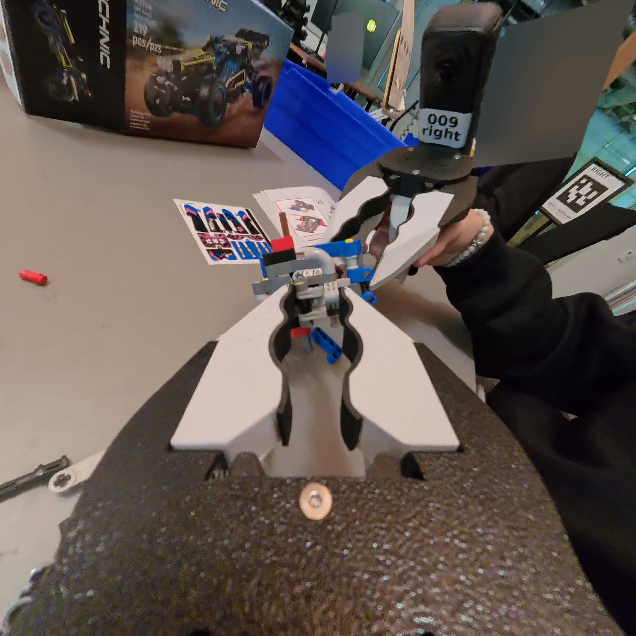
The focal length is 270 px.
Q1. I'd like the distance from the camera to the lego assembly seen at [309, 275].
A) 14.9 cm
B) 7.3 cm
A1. A

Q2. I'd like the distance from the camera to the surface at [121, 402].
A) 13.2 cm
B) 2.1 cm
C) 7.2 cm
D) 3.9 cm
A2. A

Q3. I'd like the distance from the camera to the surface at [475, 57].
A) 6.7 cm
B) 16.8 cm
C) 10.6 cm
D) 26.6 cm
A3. B

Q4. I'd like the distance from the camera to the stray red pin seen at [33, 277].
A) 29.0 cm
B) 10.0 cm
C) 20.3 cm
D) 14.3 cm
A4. D

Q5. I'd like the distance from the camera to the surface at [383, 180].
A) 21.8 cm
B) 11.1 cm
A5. A

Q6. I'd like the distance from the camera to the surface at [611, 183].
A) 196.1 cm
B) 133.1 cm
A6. B

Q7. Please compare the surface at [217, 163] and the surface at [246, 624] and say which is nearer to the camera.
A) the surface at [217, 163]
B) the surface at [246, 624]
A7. B

